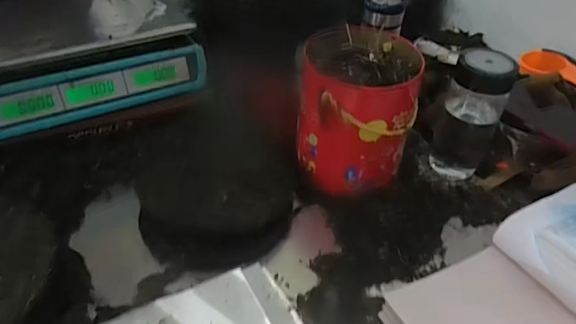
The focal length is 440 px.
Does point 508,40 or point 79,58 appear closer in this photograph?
point 79,58

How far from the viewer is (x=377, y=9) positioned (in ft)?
2.231

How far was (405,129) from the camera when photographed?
0.560 m

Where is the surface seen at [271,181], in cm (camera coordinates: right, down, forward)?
(-2.2, 2.5, 58.4)

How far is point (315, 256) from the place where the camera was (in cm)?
55.0

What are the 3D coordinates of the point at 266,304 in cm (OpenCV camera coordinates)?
(-2.3, 15.0, 46.3)

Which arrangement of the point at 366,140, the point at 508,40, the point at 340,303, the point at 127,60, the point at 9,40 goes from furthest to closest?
1. the point at 508,40
2. the point at 9,40
3. the point at 127,60
4. the point at 366,140
5. the point at 340,303

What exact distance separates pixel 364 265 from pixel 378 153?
14.9 centimetres

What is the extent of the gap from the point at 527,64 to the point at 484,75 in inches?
11.77

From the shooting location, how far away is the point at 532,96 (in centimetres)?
70.2

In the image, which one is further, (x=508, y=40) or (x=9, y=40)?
(x=508, y=40)

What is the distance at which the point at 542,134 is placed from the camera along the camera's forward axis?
622 millimetres

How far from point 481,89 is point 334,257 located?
293 millimetres

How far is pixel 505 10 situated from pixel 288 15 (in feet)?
1.423

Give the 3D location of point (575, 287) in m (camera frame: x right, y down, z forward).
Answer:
(0.322, 0.141, 0.493)

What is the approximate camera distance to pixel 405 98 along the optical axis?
1.770 ft

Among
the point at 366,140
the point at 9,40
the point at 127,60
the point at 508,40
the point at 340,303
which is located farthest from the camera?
the point at 508,40

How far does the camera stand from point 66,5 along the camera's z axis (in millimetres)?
834

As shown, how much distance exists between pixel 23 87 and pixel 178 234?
0.274m

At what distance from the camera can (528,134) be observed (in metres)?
0.637

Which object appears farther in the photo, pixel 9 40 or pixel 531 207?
pixel 9 40

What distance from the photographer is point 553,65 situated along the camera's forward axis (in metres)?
0.766

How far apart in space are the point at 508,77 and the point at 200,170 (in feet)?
1.359
